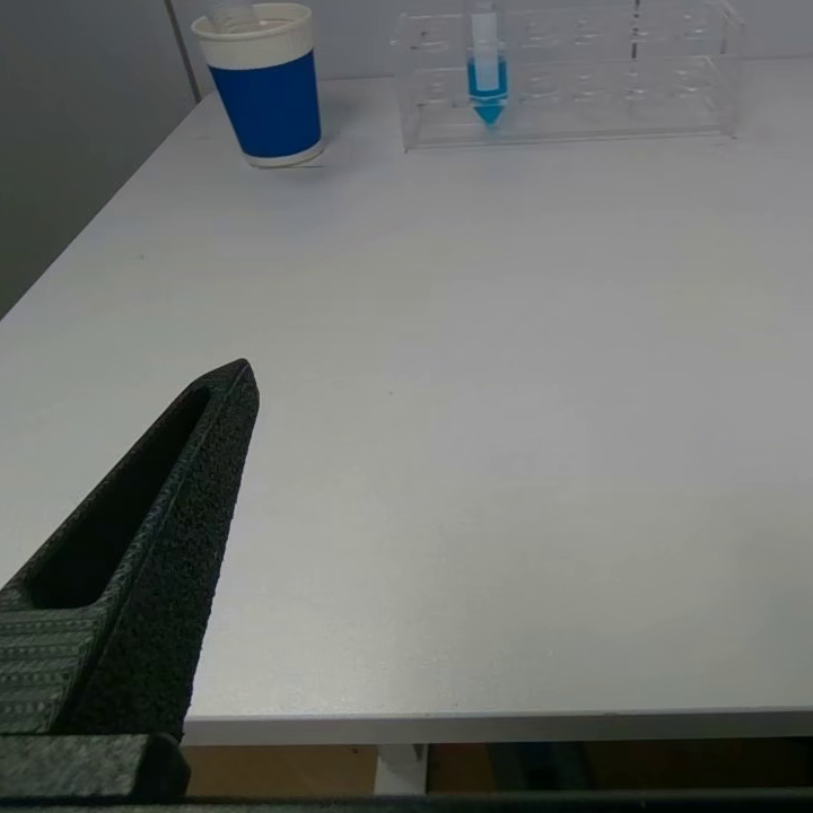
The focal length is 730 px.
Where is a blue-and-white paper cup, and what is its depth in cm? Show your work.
Pixel: (259, 60)
Endpoints: (221, 97), (316, 73)
Apparent size = sqrt((316 - 221)**2 + (97 - 73)**2) = 98 px
Real size ~ 6.5 cm
Depth = focal length * real size / apparent size = 730 * 6.5 / 98 = 48.4 cm
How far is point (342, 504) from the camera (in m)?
0.279
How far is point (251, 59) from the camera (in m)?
0.463
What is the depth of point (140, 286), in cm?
40.6
